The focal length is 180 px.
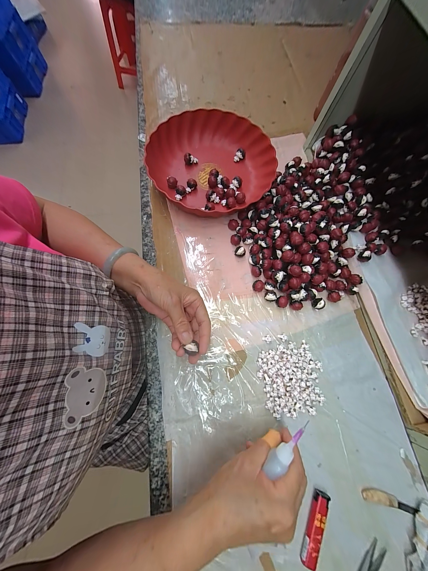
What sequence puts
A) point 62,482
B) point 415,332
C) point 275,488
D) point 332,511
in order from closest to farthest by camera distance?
1. point 62,482
2. point 275,488
3. point 332,511
4. point 415,332

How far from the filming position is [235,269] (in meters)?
0.34

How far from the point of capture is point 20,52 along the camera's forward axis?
152.1 cm

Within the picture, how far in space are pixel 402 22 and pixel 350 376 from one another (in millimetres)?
528

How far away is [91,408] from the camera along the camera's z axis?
0.18 meters

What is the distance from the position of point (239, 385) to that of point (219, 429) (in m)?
0.07

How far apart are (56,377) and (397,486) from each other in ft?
1.52

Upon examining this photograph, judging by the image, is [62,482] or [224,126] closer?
[62,482]

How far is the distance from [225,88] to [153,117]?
0.773 feet

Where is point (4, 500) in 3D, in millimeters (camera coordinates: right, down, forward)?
(-153, 156, 134)

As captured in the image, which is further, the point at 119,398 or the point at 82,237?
the point at 82,237

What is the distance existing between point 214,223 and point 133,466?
1.629 ft

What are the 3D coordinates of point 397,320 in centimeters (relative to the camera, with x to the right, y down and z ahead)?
(31.5, 6.0, 31.6)

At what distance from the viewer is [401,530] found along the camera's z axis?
0.25 metres

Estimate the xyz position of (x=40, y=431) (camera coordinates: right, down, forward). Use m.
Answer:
(-0.141, 0.119, 0.150)

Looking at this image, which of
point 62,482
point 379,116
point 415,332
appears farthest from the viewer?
point 379,116

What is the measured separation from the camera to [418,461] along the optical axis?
27.2cm

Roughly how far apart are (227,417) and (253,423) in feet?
0.13

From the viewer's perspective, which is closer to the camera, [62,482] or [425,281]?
[62,482]

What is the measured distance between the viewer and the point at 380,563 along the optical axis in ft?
0.78

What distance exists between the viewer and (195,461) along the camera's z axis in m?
0.25

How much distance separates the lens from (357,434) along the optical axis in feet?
0.92

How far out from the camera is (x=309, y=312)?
32.6 cm
